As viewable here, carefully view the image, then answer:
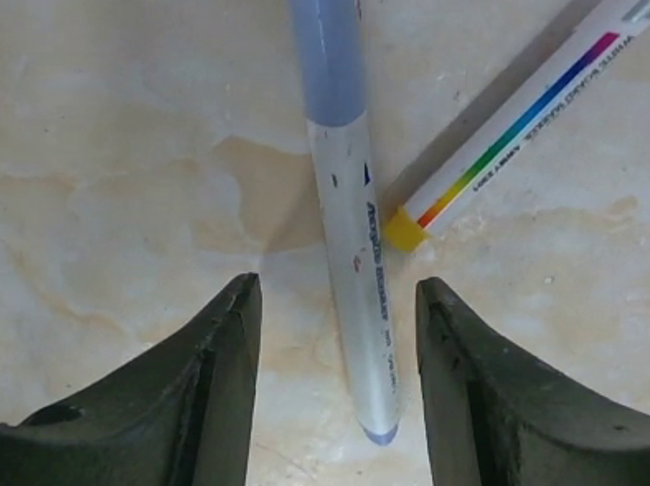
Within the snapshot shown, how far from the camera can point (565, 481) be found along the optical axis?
5.1 cm

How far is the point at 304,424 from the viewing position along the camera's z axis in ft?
0.606

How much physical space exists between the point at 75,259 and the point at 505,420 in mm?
116

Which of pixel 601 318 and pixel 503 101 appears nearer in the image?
pixel 503 101

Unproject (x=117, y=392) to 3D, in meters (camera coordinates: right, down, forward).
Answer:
(-0.027, 0.019, 0.085)

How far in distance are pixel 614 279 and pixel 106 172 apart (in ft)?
0.421

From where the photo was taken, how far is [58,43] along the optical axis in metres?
0.130

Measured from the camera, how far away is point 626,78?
5.48 inches

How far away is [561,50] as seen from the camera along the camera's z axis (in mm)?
130

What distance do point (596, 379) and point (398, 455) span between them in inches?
2.40

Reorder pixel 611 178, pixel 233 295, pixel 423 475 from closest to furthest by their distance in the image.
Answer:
1. pixel 233 295
2. pixel 611 178
3. pixel 423 475

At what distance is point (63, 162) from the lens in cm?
14.3

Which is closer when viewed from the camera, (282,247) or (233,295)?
(233,295)

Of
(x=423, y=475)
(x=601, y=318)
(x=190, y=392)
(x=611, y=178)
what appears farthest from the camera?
(x=423, y=475)

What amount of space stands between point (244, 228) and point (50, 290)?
0.168ft

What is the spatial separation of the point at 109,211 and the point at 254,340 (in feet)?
0.150

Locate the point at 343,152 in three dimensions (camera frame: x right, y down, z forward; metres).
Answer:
(0.004, -0.019, 0.134)

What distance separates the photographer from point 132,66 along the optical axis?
133 mm

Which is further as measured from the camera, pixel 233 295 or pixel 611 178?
pixel 611 178

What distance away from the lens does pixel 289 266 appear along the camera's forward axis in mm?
159

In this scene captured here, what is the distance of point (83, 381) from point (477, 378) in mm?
122

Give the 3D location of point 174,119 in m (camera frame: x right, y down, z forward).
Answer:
(-0.033, -0.027, 0.139)

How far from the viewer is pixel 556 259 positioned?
0.530 feet
